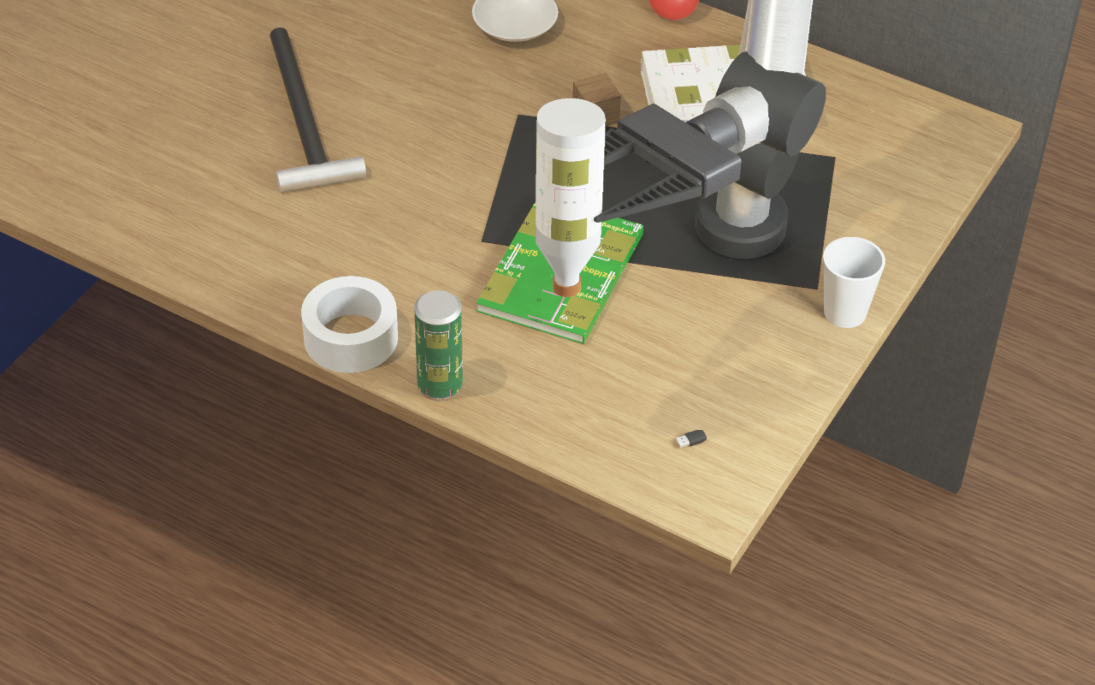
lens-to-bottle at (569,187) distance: 7.2 ft
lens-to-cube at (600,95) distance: 9.3 ft
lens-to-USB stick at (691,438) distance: 8.2 ft
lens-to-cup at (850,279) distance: 8.4 ft
